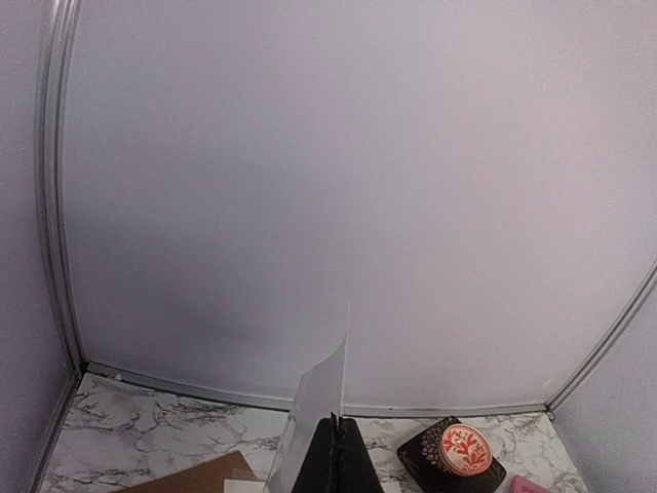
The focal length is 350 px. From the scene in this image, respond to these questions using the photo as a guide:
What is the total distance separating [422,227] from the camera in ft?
1.579

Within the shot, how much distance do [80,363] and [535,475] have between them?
98.3cm

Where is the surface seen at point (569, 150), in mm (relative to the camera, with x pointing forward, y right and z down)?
(448, 373, -164)

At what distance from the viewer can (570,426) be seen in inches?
29.41

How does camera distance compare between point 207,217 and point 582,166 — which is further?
point 582,166

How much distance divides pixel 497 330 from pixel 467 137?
38.7cm

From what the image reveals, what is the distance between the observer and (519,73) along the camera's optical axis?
38.4cm

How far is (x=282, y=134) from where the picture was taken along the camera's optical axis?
15.52 inches

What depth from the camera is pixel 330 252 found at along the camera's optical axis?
481mm

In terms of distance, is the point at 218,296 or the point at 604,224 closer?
the point at 218,296

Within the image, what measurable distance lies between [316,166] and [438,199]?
176 mm

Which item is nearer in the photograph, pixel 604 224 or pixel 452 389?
pixel 604 224

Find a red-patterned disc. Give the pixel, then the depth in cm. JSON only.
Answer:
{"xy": [462, 452], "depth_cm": 55.0}

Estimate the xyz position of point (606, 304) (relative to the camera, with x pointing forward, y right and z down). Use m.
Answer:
(0.650, 0.651, 0.122)

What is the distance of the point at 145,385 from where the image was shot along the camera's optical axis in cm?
53.4

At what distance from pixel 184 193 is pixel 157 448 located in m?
0.397

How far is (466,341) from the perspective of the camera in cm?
61.5

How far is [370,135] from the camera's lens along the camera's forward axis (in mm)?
409
